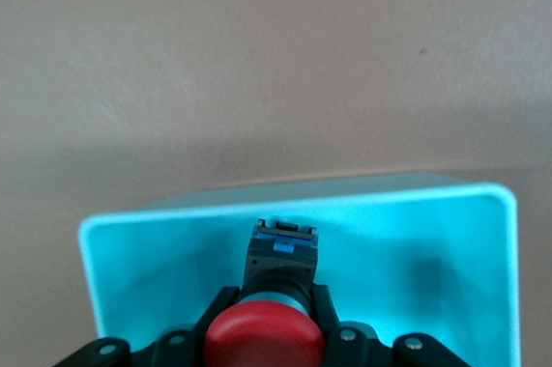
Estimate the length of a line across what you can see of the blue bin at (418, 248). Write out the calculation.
Real size ≈ 14.2 cm
Edges: (79, 239), (517, 288)
Apparent size = sqrt((517 - 79)^2 + (288 - 239)^2) = 441 px
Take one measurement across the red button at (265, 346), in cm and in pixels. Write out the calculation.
Real size ≈ 3.5 cm
Edges: (204, 346), (324, 346)
Apparent size = 324 - 204 = 120 px
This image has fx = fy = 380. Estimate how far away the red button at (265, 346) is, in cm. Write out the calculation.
Depth = focal length * real size / apparent size = 380 * 3.5 / 120 = 11.1 cm
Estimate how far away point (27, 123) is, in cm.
19.8
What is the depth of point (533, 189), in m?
0.175
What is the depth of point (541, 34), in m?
0.165
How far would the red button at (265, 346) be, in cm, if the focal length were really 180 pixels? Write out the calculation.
Depth = focal length * real size / apparent size = 180 * 3.5 / 120 = 5.2 cm
